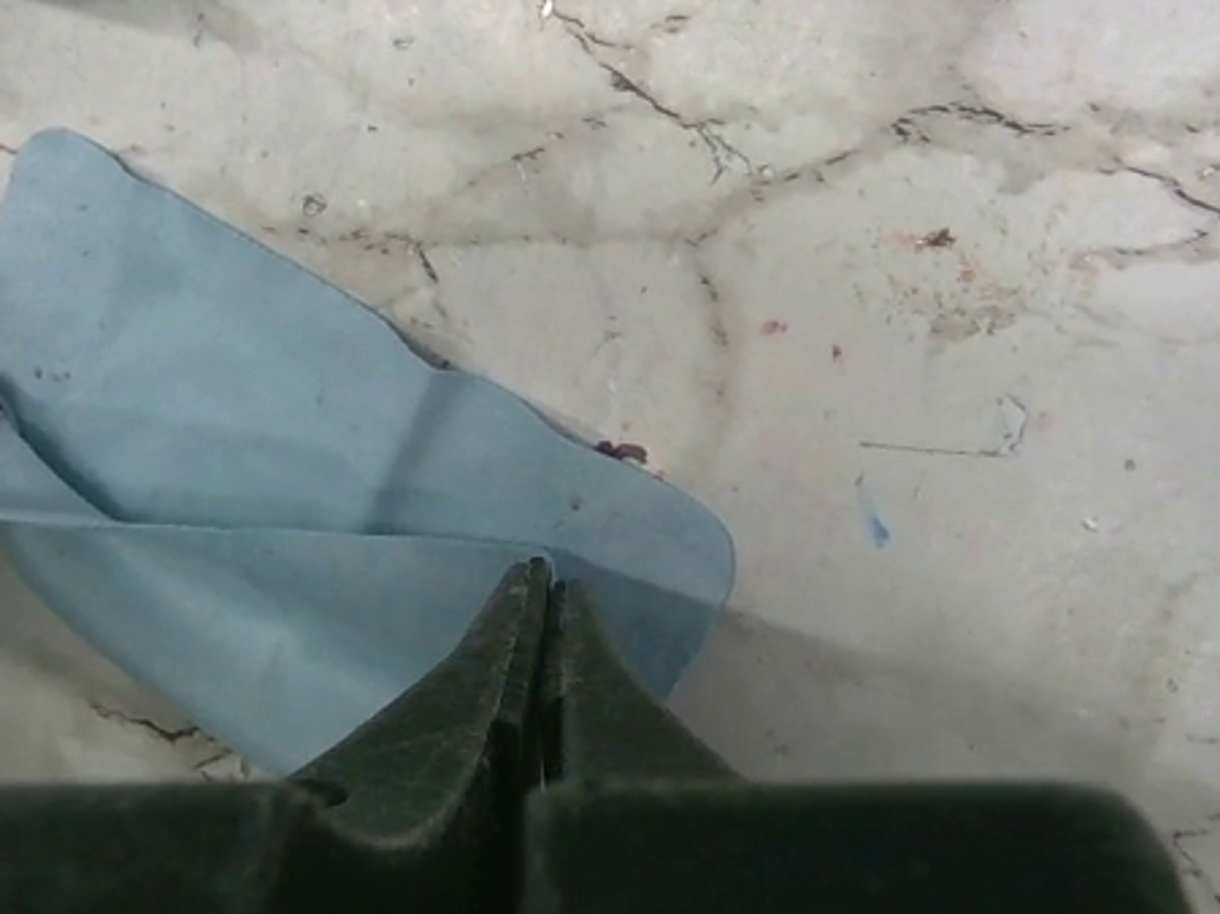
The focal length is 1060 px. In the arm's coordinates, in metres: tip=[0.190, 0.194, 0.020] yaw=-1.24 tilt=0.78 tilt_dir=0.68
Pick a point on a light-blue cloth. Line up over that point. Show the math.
Light-blue cloth: at (271, 507)
Spot straight below the gripper: (576, 589)
Error right in the picture ≈ -0.051 m
Error up in the picture ≈ 0.011 m
Picture right, in the arm's axes = (cos(yaw), sin(yaw)) = (cos(-1.24), sin(-1.24)) = (0.325, -0.946)
Picture up, in the arm's axes = (-sin(yaw), cos(yaw)) = (0.946, 0.325)
Move = error right × picture right + error up × picture up = -0.051 × (0.325, -0.946) + 0.011 × (0.946, 0.325) = (-0.006, 0.052) m
New position = tip + move = (0.190, 0.194) + (-0.006, 0.052) = (0.184, 0.246) m
Distance to move = √((-0.006)² + 0.052²) = 0.052 m
Lined up to begin with (within 0.02 m)? 0.052 ≥ 0.02, so no
